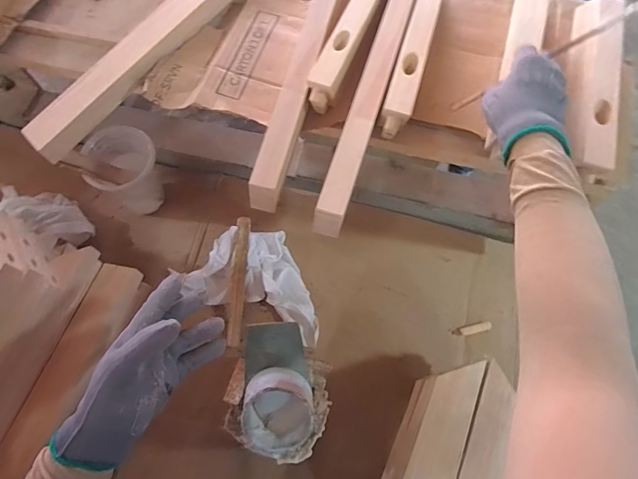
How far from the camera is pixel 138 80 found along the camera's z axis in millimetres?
515

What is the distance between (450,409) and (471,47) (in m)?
0.485

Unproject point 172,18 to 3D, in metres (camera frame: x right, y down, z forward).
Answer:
(-0.201, -0.301, 0.528)

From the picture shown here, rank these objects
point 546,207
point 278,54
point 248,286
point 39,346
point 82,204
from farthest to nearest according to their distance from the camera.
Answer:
point 82,204
point 248,286
point 278,54
point 39,346
point 546,207

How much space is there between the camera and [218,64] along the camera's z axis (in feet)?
1.734

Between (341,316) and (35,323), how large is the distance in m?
0.448

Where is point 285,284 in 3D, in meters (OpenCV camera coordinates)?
(-0.059, 0.077, 0.683)

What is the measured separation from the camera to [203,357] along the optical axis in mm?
409

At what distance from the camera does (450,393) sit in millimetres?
548

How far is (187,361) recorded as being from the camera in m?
0.399

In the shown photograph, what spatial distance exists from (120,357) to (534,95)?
429 mm

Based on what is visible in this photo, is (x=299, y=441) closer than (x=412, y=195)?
Yes

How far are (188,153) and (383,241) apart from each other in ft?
1.298

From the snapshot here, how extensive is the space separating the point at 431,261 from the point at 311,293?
0.718ft

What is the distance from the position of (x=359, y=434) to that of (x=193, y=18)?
0.668 meters

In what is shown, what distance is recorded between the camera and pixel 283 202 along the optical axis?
29.11 inches

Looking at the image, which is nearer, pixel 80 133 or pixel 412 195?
pixel 80 133

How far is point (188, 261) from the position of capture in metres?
0.717

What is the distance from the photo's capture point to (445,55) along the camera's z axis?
1.805 feet

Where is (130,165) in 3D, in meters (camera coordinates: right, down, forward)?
(-0.339, -0.133, 0.691)

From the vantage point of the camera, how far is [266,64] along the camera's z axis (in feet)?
1.766

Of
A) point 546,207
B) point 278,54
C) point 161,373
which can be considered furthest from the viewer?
point 278,54

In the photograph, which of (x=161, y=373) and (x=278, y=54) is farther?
(x=278, y=54)
